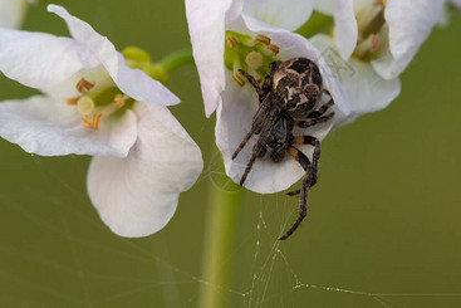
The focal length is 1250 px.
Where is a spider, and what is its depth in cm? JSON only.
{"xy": [282, 118], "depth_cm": 10.2}
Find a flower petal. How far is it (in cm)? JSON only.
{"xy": [207, 22], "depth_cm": 9.6}
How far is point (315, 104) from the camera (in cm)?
10.1
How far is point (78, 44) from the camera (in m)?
0.10
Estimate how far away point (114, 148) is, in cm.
10.2
